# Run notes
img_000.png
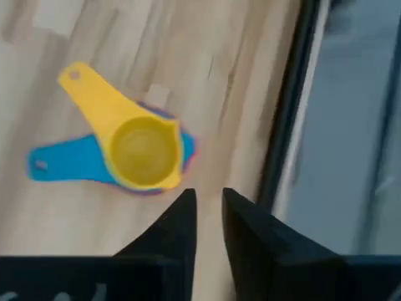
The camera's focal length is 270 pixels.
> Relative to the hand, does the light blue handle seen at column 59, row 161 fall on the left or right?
left
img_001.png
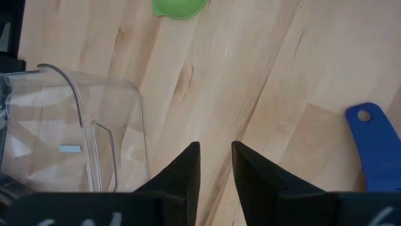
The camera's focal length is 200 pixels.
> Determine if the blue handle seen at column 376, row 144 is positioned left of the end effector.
no
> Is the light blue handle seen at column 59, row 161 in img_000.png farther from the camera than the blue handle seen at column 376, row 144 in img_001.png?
yes
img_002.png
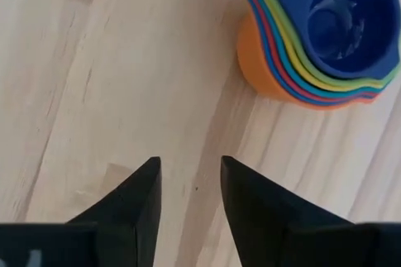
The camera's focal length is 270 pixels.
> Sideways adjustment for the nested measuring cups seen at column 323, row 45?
right by 7.8 centimeters
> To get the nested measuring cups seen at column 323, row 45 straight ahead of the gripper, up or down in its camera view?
up
